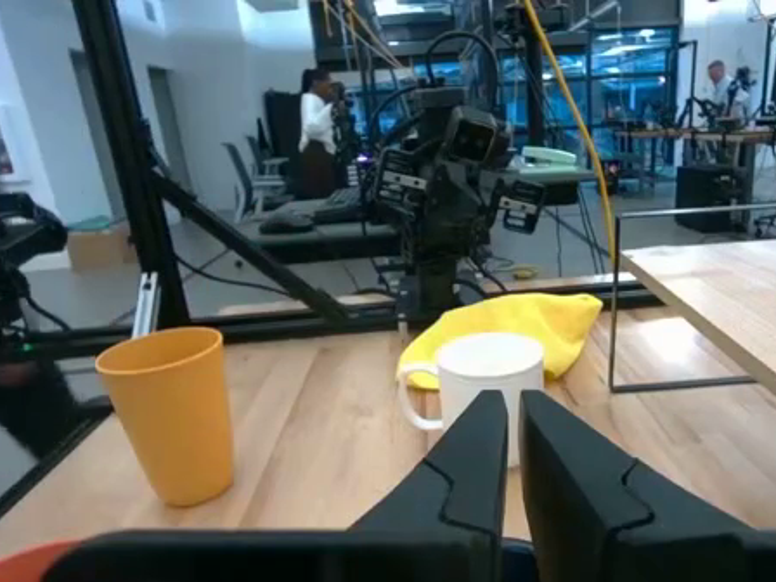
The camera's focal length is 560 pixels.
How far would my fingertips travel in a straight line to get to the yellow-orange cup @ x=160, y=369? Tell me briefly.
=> Distance is 34.8 centimeters.
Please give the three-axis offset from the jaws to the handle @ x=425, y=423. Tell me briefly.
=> 4.4 centimeters left, 20.9 centimeters down and 33.7 centimeters forward.
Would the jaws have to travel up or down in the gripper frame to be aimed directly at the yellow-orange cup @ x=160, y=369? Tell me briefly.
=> Go down.
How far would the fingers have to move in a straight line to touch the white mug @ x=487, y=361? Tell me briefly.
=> 32.8 centimeters.
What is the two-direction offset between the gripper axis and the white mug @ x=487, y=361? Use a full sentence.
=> It's 0.9 centimeters right and 13.1 centimeters down in the gripper's frame.
